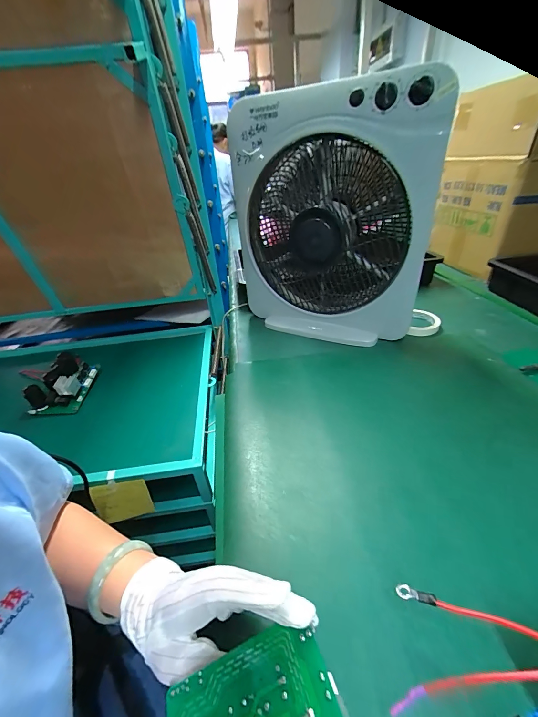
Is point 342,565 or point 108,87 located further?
point 108,87

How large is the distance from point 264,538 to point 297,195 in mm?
522

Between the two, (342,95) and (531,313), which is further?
(531,313)

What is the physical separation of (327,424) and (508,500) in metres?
0.225

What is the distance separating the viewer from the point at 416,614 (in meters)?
0.267

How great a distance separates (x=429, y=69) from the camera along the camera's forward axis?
397mm

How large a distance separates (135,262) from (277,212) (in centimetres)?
42.2

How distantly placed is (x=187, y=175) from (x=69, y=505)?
0.677 m

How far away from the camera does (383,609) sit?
0.899 ft

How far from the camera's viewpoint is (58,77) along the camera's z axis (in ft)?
1.720

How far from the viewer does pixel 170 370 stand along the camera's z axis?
38.50 inches

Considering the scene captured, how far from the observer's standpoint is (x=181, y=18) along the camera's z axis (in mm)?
623

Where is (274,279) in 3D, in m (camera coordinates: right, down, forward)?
(0.012, -0.176, 0.671)

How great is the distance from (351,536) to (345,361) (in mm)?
339

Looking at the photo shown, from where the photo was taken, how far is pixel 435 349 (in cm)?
59.7

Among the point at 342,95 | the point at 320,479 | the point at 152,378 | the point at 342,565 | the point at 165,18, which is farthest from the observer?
the point at 152,378

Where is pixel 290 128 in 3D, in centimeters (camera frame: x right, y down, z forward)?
(3.6, -38.6, 50.6)

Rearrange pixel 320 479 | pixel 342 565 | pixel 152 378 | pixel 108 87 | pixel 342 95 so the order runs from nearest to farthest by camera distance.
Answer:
pixel 342 565 → pixel 320 479 → pixel 342 95 → pixel 108 87 → pixel 152 378

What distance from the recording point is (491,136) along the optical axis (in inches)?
32.61

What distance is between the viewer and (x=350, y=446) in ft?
1.378

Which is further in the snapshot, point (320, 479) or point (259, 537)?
point (320, 479)

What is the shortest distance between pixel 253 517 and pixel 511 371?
50.2cm

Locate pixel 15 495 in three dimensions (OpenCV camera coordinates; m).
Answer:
(-0.190, 0.102, 0.225)
